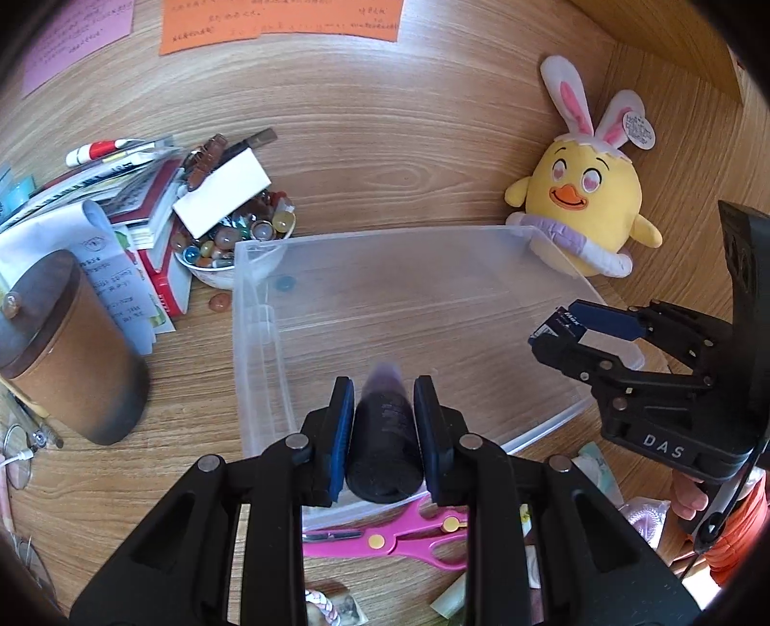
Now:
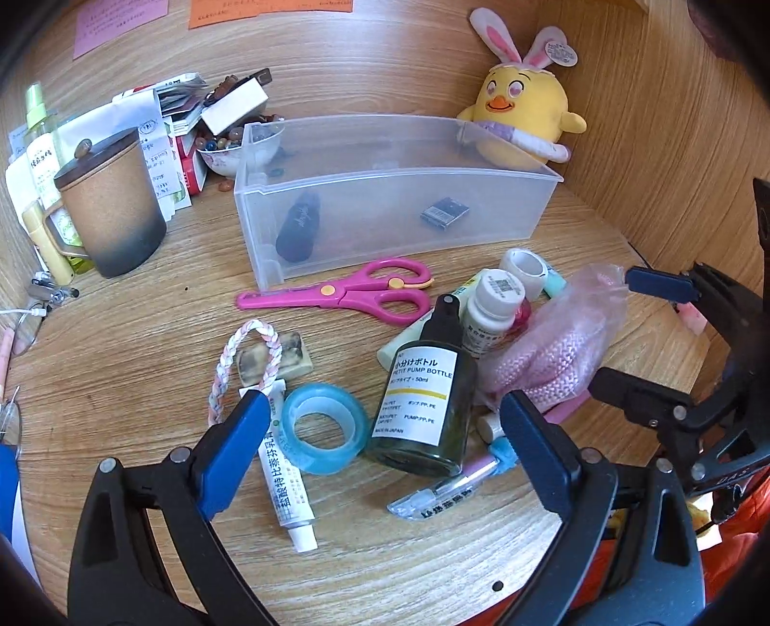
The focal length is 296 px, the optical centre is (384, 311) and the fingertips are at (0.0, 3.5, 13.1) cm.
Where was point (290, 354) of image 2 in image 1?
[347, 617]
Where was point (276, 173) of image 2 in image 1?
[285, 286]
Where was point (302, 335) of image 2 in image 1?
[351, 584]
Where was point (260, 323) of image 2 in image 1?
[311, 597]
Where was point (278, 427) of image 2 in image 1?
out of view
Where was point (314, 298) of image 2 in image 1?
[363, 553]
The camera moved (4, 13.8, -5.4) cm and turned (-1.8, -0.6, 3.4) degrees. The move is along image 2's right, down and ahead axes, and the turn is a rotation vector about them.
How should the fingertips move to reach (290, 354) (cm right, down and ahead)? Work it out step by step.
Match in image 1: (347, 617)
Lens distortion: too large to triangulate
Estimated depth ≈ 15.0 cm
Right of the camera ≈ -5.0 cm
Down from the camera ≈ 2.3 cm
Offset = (right, down, depth) − fingertips = (-5.0, 2.3, 15.0) − (0.0, 3.5, 13.1) = (-5.0, -1.2, 1.9) cm
Would closing now pinch that exact spot? no
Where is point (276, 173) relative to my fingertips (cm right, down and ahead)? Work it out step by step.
Match in image 1: (285, 286)
Lens distortion: too large to triangulate
Estimated depth ≈ 27.5 cm
Right of the camera ≈ -11.5 cm
Down from the camera ≈ -14.6 cm
Offset = (right, down, depth) − fingertips = (-11.5, -14.6, 27.5) − (0.0, 3.5, 13.1) = (-11.5, -18.1, 14.4) cm
Would closing now pinch that exact spot? no
